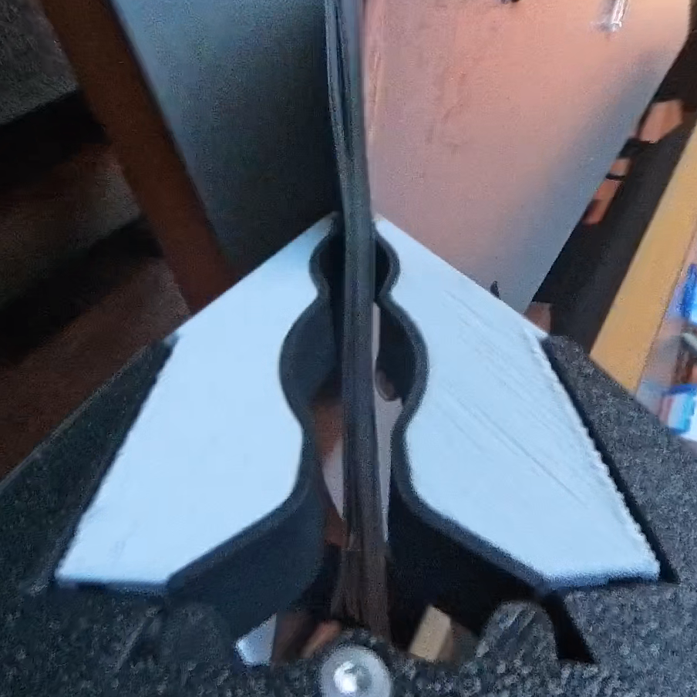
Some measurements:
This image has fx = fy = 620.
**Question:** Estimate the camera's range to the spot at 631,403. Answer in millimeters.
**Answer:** 87

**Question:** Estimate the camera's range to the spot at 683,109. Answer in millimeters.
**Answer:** 2566

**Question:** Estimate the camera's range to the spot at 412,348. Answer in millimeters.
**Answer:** 98

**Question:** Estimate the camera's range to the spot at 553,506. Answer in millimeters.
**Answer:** 73

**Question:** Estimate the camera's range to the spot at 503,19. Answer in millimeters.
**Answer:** 309

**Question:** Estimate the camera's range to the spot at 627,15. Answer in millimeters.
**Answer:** 488

